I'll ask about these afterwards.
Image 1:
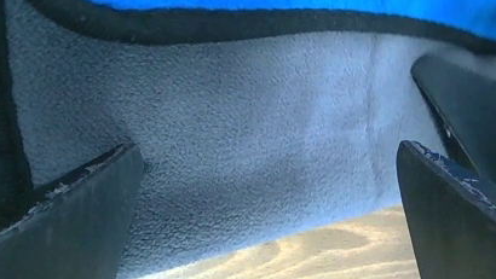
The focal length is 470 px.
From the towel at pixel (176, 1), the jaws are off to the right as seen in the photo.
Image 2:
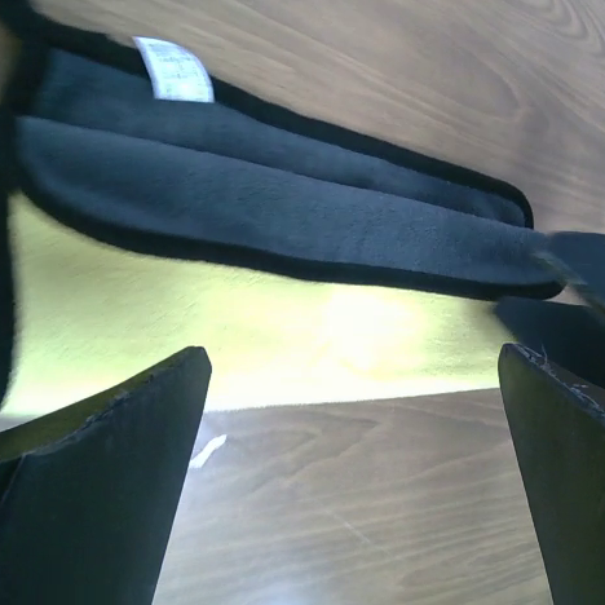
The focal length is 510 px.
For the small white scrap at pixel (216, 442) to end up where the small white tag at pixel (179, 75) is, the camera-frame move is 0.2 in to the left, 5.9 in up and 1.4 in back.
